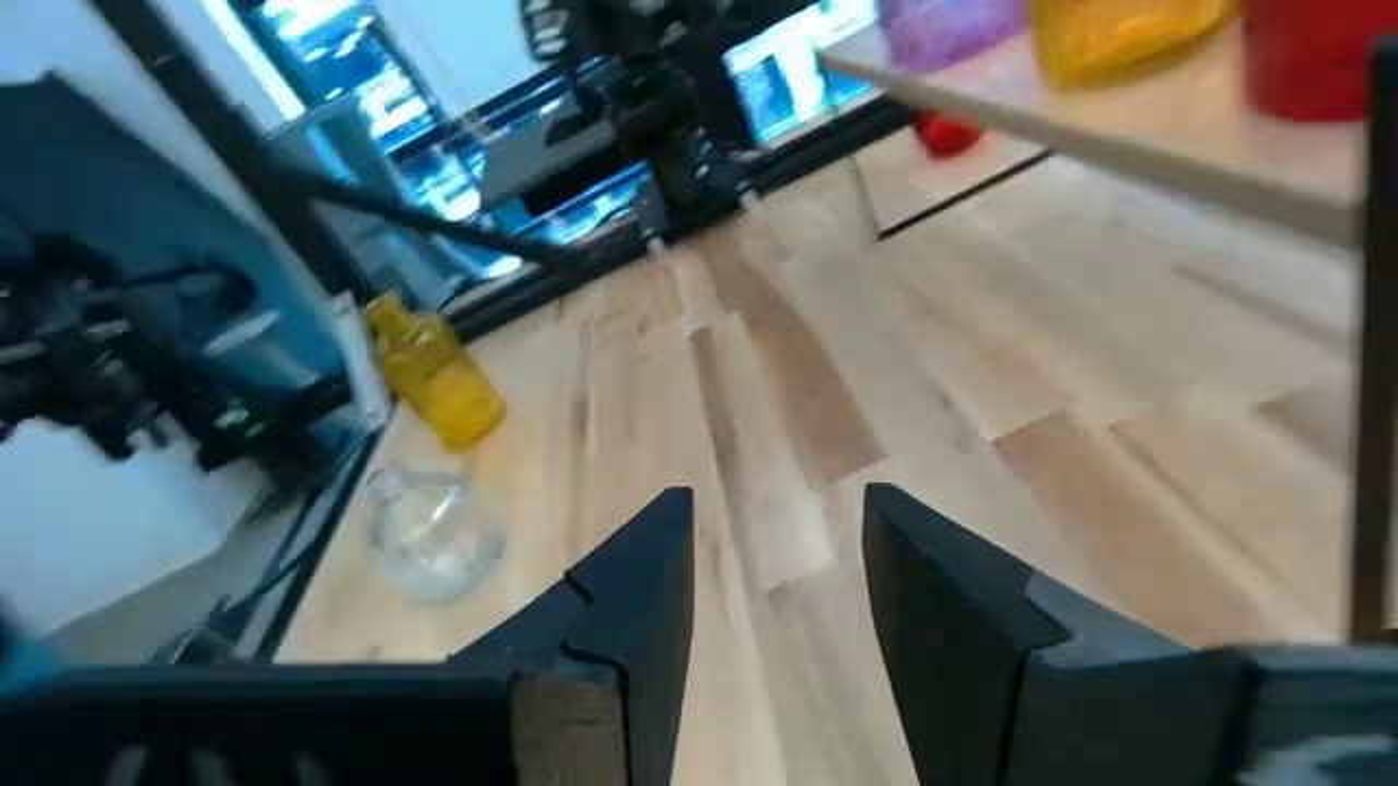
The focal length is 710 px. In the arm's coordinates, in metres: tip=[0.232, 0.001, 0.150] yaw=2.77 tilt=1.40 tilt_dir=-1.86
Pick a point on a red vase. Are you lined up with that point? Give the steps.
Red vase: pixel (1307, 36)
Where the gripper would land if lowered vertically: below the picture
Offset right in the picture ≈ 0.136 m
Offset up in the picture ≈ 0.093 m
Picture right, in the arm's axes = (cos(yaw), sin(yaw)) = (cos(2.77), sin(2.77)) = (-0.932, 0.363)
Picture up, in the arm's axes = (-sin(yaw), cos(yaw)) = (-0.363, -0.932)
Move = offset right × picture right + offset up × picture up = 0.136 × (-0.932, 0.363) + 0.093 × (-0.363, -0.932) = (-0.161, -0.037) m
New position = tip + move = (0.232, 0.001) + (-0.161, -0.037) = (0.071, -0.036) m
Length of the move = √((-0.161)² + (-0.037)²) = 0.165 m
Lined up (within 0.02 m)? 0.165 ≥ 0.02, so no
